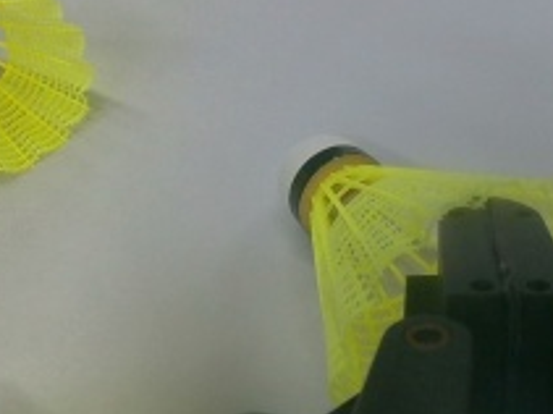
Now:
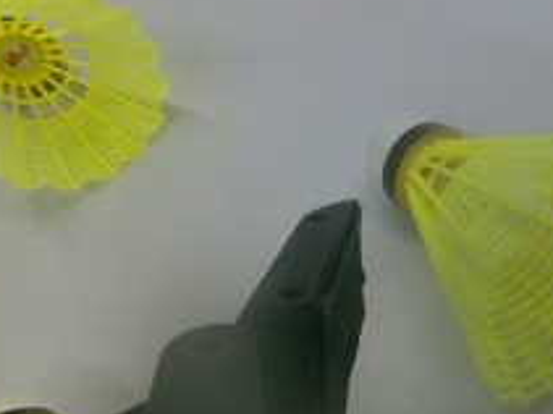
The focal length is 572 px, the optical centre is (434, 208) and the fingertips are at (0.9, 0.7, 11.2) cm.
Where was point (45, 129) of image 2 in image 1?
out of view
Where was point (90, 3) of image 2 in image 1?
out of view
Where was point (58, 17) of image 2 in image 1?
out of view
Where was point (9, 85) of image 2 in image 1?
out of view
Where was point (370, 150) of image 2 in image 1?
[284, 167]
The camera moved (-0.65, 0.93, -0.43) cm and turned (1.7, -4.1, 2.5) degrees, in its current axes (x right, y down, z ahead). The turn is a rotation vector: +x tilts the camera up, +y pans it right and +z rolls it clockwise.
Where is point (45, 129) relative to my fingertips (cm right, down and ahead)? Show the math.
In image 1: out of view, so can't triangulate
Depth by eye ≈ 19.7 cm
Right of the camera = (x - centre x) · depth / focal length = (45 - 434) · 19.7 / 572 = -13.4 cm
Down from the camera = (y - centre y) · depth / focal length = (129 - 208) · 19.7 / 572 = -2.7 cm
Offset = (right, down, depth) - fingertips = (-13.4, -2.7, 19.7) - (0.9, 0.7, 11.2) = (-14.3, -3.4, 8.5) cm
Between the fingers? no
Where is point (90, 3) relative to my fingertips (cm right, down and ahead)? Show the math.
In image 1: out of view, so can't triangulate
Depth by eye ≈ 17.5 cm
Right of the camera = (x - centre x) · depth / focal length = (90 - 434) · 17.5 / 572 = -10.5 cm
Down from the camera = (y - centre y) · depth / focal length = (3 - 208) · 17.5 / 572 = -6.3 cm
Offset = (right, down, depth) - fingertips = (-10.5, -6.3, 17.5) - (0.9, 0.7, 11.2) = (-11.4, -7.0, 6.3) cm
Between the fingers? no
